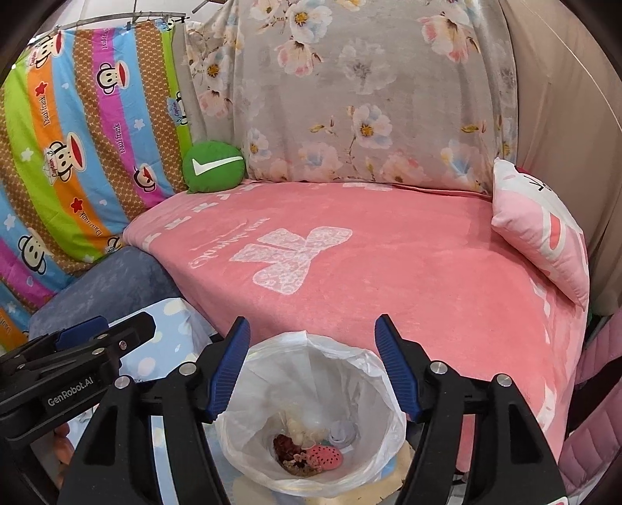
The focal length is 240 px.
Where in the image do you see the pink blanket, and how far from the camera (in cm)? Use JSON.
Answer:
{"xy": [388, 272], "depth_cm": 44.7}

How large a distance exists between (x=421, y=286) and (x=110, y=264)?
1114mm

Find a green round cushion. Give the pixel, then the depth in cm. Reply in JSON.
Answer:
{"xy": [214, 167], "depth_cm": 110.9}

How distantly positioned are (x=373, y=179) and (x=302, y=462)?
0.929 metres

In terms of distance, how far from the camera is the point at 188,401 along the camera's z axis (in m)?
0.061

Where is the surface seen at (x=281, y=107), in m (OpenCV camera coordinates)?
(-0.132, -0.643, 0.857)

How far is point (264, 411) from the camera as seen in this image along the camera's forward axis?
0.367 m

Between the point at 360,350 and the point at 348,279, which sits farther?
the point at 348,279

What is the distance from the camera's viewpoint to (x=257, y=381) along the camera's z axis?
359mm

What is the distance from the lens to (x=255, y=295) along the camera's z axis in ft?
1.445

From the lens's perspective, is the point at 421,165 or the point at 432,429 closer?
the point at 432,429

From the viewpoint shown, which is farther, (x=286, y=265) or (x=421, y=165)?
(x=421, y=165)

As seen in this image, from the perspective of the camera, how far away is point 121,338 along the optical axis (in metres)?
0.098

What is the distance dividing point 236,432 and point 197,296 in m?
0.415

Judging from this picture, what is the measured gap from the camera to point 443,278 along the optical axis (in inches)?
15.79

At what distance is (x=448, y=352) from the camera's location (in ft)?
0.918

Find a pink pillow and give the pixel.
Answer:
(544, 241)

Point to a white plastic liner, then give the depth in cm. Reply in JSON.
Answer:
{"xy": [271, 361], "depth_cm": 36.7}

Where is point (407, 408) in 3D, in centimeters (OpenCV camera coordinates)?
(3.4, 5.3, 7.0)

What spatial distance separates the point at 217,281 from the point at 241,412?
0.928 feet

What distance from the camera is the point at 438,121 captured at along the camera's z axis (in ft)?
1.991
